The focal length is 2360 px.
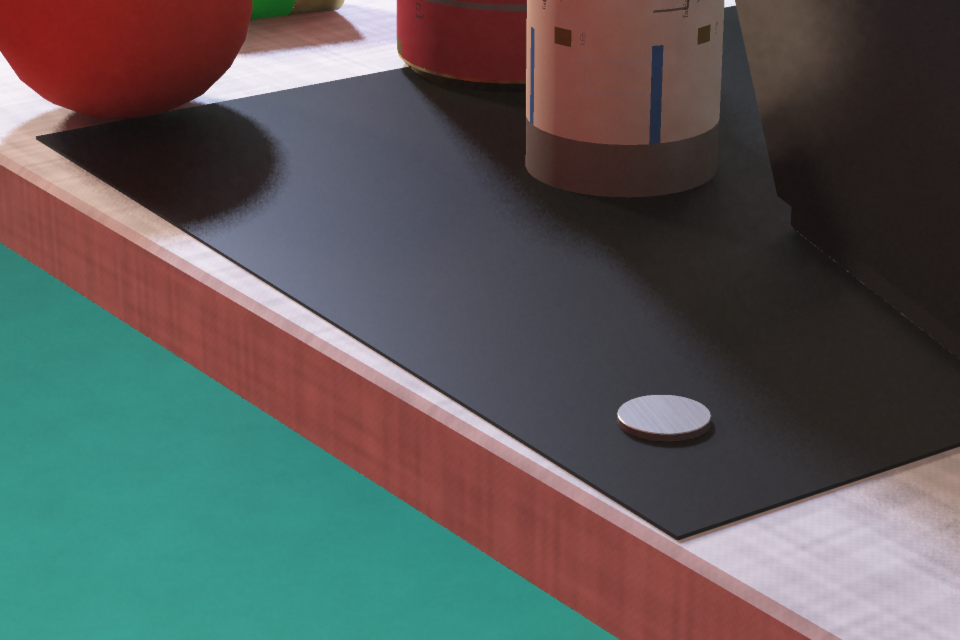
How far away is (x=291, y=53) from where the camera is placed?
77.5 centimetres

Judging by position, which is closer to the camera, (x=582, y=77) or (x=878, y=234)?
(x=878, y=234)

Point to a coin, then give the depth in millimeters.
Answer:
[664,418], 507 millimeters

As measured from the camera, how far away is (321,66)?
2.498 ft

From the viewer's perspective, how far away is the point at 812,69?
0.56 meters

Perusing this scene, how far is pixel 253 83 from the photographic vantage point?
744 millimetres

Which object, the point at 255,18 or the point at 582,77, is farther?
the point at 255,18

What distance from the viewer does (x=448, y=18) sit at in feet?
2.38

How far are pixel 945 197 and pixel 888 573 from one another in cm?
10.0

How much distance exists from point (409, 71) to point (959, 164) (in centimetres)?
28.7

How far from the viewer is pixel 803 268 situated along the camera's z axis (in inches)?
23.41

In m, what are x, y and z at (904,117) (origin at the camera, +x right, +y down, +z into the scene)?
(0.093, -0.044, 0.518)

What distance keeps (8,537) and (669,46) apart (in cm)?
155.9

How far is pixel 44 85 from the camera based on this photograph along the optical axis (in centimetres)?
68.5

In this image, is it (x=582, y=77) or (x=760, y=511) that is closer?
(x=760, y=511)

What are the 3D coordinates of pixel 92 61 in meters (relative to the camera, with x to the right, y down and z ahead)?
(-0.110, -0.073, 0.671)

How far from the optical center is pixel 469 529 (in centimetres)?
51.7

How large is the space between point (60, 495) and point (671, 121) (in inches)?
63.25
